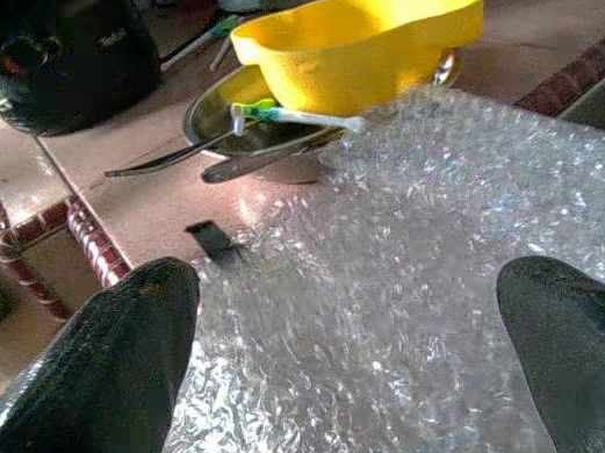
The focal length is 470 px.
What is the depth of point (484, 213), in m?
0.15
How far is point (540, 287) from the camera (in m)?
0.08
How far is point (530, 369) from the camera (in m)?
0.09
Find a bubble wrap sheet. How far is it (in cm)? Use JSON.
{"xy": [355, 403], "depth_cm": 12.0}
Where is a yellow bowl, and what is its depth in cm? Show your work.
Location: (338, 55)
Endpoints: (265, 78), (482, 13)
Size in pixels = √((482 − 265)² + (78 − 13)²) = 227 px
True size ≈ 11.6 cm
Depth = focal length × true size / size in pixels = 470 × 11.6 / 227 = 24.0 cm
